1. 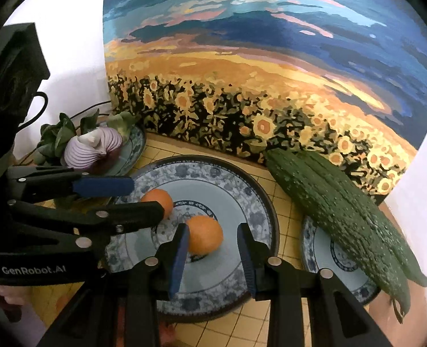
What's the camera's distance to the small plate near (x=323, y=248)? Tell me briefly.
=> Its depth is about 14.7 cm.
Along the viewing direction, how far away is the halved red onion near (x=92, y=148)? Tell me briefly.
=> About 18.1 cm from the camera.
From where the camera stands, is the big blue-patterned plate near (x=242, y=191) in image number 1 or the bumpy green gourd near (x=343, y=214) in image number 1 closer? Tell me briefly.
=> That would be the bumpy green gourd.
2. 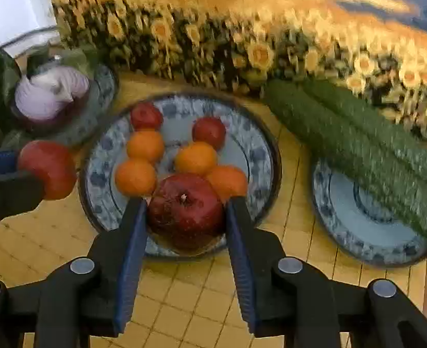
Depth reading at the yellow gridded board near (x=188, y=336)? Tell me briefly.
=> Its depth is about 21.0 cm.
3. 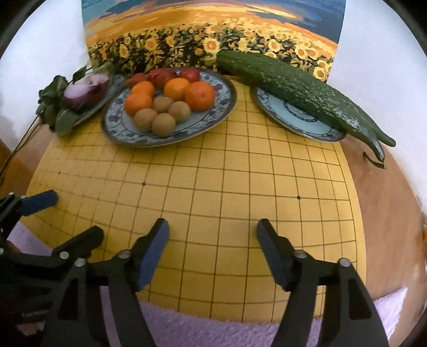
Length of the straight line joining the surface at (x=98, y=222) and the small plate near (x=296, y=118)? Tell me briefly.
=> Somewhere around 25.4 cm.
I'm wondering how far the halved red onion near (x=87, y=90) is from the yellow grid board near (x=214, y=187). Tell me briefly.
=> Just about 23.7 cm.
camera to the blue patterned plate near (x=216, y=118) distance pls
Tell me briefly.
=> 16.3 cm from the camera.
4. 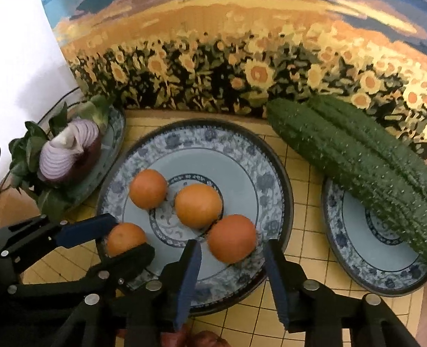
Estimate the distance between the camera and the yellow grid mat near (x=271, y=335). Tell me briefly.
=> Its depth is about 11.9 cm.
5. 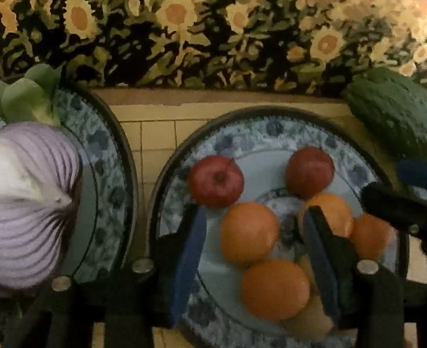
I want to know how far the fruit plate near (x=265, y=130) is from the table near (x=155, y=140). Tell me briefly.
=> Just about 7.5 cm.
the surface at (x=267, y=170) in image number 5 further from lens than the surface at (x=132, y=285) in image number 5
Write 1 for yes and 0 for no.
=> 1
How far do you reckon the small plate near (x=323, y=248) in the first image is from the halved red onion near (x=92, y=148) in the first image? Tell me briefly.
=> Roughly 29.2 cm in a straight line.
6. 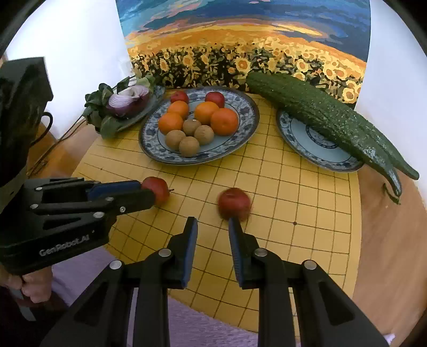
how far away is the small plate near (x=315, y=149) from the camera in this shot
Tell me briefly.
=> Maybe 17.9 cm.
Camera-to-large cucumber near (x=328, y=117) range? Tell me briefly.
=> Somewhere near 14.9 cm.
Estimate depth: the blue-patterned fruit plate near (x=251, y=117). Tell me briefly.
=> Maybe 20.9 cm.
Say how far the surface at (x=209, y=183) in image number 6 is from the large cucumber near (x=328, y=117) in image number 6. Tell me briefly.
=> That's roughly 16.4 cm.
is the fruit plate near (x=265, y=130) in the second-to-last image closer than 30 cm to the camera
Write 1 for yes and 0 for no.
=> 1
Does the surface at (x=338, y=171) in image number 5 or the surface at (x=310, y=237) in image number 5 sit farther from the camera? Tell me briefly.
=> The surface at (x=338, y=171) in image number 5, by depth.
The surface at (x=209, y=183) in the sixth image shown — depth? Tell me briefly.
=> 18.1 cm from the camera.
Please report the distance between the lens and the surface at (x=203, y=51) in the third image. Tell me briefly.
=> Estimated at 21.8 cm.
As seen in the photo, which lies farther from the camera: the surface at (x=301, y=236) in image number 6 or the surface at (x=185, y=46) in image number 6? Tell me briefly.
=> The surface at (x=185, y=46) in image number 6 lies farther out.
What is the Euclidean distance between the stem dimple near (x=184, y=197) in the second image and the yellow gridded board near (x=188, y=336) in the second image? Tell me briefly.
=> Roughly 14.9 cm in a straight line.
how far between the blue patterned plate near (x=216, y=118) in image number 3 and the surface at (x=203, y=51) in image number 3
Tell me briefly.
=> About 16.5 cm.
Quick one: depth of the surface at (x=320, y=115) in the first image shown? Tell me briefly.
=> Approximately 16.0 cm.
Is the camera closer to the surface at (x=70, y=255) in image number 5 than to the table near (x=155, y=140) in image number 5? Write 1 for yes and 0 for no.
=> 1
